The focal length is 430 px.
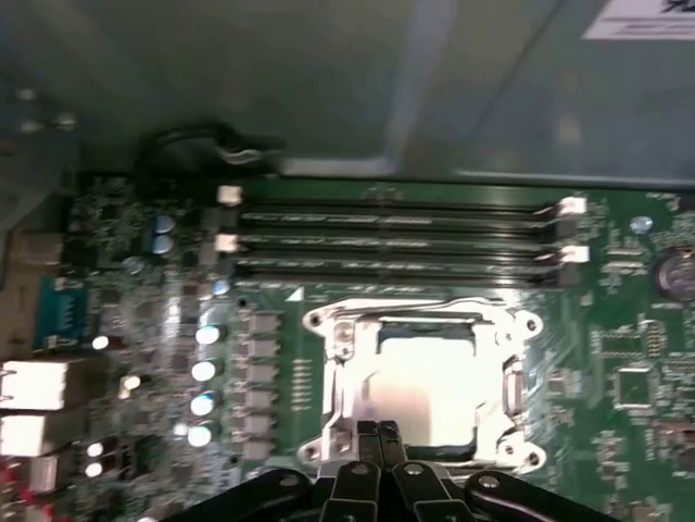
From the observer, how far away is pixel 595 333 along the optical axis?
0.188 meters

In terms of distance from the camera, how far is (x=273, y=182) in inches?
7.71

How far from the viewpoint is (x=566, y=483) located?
180 millimetres

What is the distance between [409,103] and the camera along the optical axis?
0.445ft

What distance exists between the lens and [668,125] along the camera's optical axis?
0.140m

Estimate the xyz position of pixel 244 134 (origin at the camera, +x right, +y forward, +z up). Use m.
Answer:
(-0.039, 0.164, 0.051)

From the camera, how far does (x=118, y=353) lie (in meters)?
0.185

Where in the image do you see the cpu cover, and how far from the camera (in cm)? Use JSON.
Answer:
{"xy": [495, 375], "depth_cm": 17.9}

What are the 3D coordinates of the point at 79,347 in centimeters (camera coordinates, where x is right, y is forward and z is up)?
(-11.5, 18.4, -3.5)

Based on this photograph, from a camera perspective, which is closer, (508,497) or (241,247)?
(508,497)

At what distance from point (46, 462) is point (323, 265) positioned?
0.133 m

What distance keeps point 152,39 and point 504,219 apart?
15.0 cm

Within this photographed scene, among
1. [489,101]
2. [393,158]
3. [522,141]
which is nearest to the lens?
[489,101]

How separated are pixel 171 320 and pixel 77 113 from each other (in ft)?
0.289

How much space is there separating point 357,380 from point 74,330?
0.124 metres

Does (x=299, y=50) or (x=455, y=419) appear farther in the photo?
(x=455, y=419)

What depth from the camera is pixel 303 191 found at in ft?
0.640

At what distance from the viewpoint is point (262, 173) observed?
195 mm
